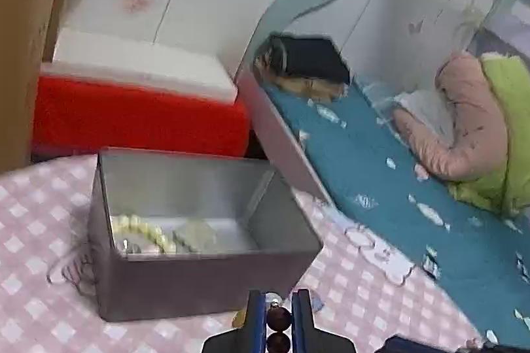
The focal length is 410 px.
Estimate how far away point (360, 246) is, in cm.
42.2
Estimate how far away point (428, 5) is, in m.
1.708
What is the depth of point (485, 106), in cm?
138.7
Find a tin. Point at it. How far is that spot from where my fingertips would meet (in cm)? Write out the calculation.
Where the fingertips would meet: at (281, 306), depth ≈ 13.1 cm
Tin: at (209, 267), depth ≈ 23.5 cm
Forward = object depth - fingertip depth = 23.5 - 13.1 = 10.4 cm
Right of the fingertips ≈ -4.3 cm
Down from the fingertips ≈ 0.4 cm
Distance = √(forward² + right² + down²) = √(10.4² + (-4.3)² + 0.4²) = 11.3 cm
